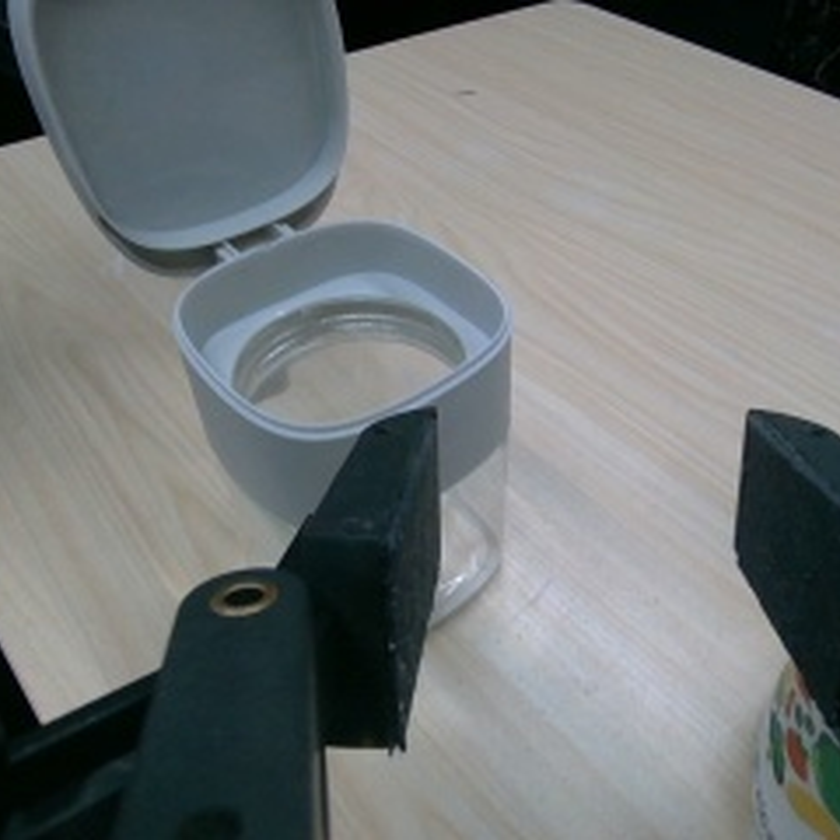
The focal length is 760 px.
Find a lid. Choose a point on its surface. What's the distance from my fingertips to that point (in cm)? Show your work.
Where the fingertips would meet: at (587, 463), depth ≈ 11.2 cm
Lid: at (187, 92), depth ≈ 18.9 cm
Forward = object depth − fingertip depth = 18.9 − 11.2 = 7.7 cm
Right of the fingertips ≈ -9.4 cm
Down from the fingertips ≈ -8.8 cm
Distance = √(forward² + right² + down²) = √(7.7² + (-9.4)² + (-8.8)²) = 15.0 cm
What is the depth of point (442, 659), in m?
0.23
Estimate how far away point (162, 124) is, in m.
0.19
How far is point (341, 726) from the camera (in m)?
0.08
